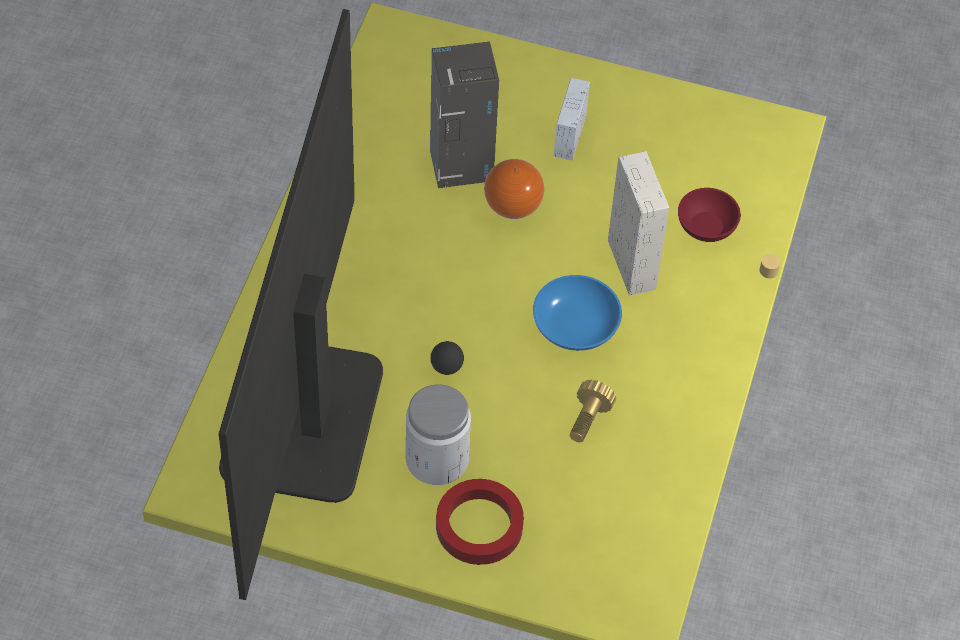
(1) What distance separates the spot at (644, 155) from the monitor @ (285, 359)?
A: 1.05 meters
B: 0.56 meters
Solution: B
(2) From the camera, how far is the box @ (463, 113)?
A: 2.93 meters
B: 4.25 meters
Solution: A
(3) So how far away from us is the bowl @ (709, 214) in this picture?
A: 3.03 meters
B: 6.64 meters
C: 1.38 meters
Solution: A
